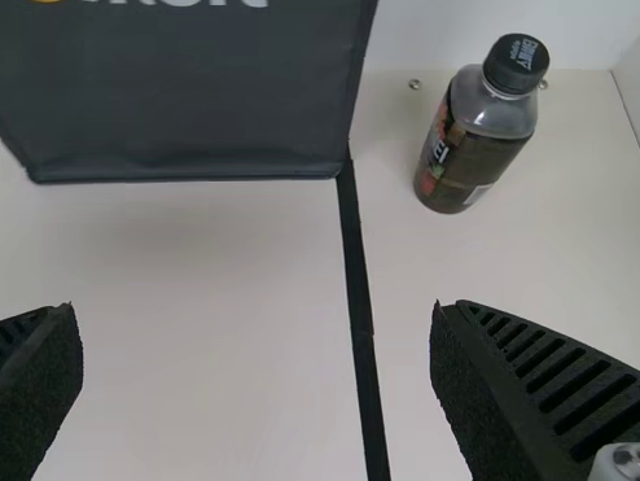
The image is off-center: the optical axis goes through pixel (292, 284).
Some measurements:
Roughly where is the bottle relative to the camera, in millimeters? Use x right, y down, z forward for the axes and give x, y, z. [138, -119, 361]
